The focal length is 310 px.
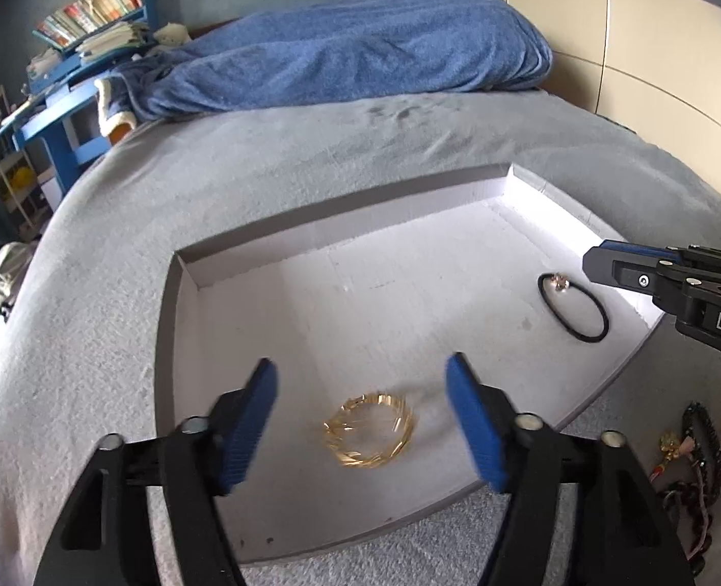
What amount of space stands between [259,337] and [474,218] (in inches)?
7.41

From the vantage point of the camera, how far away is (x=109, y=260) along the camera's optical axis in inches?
9.65

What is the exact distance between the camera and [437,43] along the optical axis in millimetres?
665

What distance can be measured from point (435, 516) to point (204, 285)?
0.202 meters

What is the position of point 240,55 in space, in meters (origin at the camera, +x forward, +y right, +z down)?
(0.633, -0.335, -0.650)

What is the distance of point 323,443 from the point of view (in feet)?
0.430

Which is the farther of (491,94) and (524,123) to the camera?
(491,94)

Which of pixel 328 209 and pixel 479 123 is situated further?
pixel 479 123

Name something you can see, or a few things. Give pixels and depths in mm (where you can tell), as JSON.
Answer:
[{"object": "gold ridged bangle", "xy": [371, 429]}, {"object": "small metallic charm", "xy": [560, 282], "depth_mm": 183}, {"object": "shallow white foam tray", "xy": [241, 273], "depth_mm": 214}, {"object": "grey plush bedspread", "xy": [108, 303], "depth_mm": 202}]

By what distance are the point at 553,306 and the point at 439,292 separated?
77 millimetres

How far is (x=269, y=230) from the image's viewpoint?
8.04 inches

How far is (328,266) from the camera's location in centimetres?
21.4

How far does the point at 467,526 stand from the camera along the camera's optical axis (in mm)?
99

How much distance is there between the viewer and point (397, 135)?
0.407m

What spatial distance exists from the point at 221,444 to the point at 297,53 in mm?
893

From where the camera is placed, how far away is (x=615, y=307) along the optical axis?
167 mm

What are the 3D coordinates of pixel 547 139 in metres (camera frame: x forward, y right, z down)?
(0.419, 0.319, -0.258)
